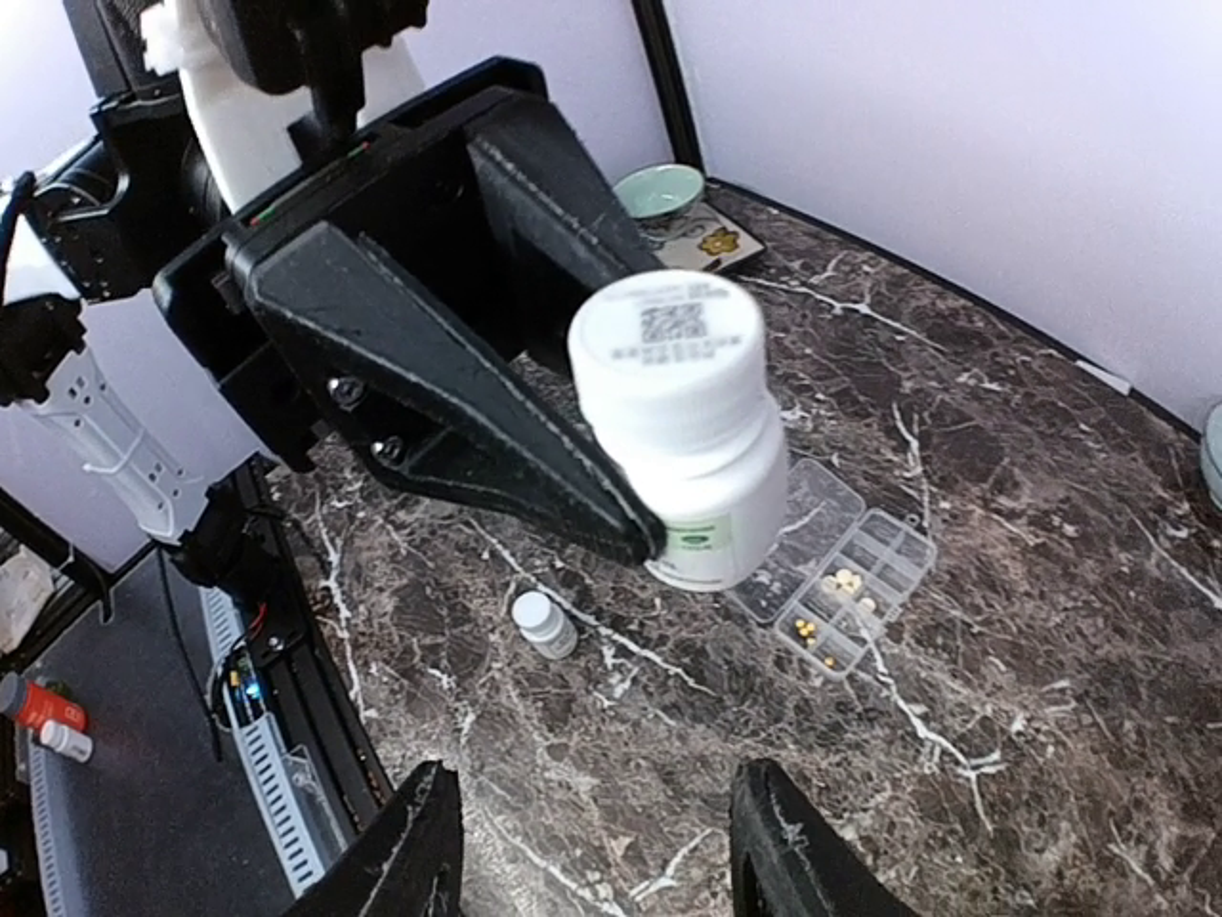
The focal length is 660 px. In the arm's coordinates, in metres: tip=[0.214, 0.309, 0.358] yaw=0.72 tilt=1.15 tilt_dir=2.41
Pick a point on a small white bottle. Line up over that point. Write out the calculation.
Small white bottle: pixel (669, 358)
Spot straight below the gripper: (739, 876)
Error right in the image ≈ 0.022 m (measured parallel to the ground, though from here the point appears left of the landing spot)
Error up in the image ≈ 0.040 m
Image right, in the arm's axes = (cos(yaw), sin(yaw)) = (cos(0.72), sin(0.72)) = (0.752, 0.659)
Image up, in the arm's axes = (-sin(yaw), cos(yaw)) = (-0.659, 0.752)
Move = error right · image right + error up · image up = 0.022 · (0.752, 0.659) + 0.040 · (-0.659, 0.752) = (-0.010, 0.045) m
Target = tip + move = (0.214, 0.309) + (-0.010, 0.045) = (0.204, 0.354) m
Distance to move = √((-0.010)² + 0.045²) = 0.046 m
Lined up before moving (within 0.02 m)? 0.046 ≥ 0.02, so no
